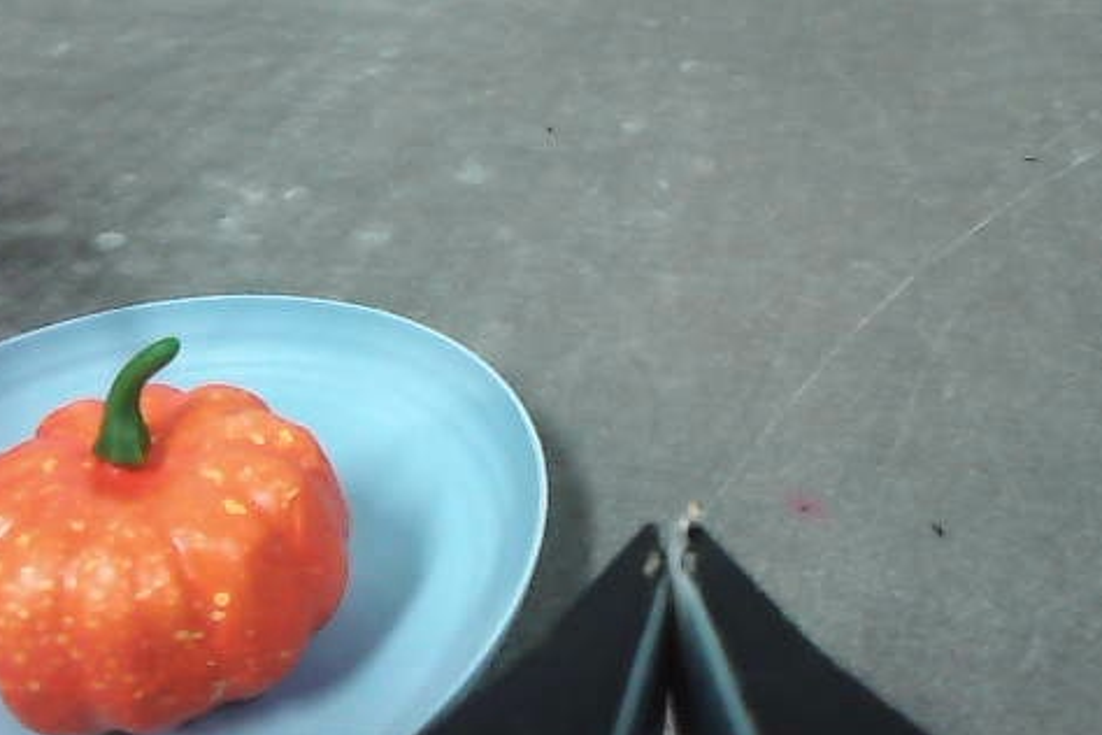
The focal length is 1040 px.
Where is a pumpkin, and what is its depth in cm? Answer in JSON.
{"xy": [142, 561], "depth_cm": 21.1}
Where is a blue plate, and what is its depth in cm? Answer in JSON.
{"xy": [459, 436], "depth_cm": 31.0}
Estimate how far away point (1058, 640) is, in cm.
26.4
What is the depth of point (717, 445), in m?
0.323
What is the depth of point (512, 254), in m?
0.412
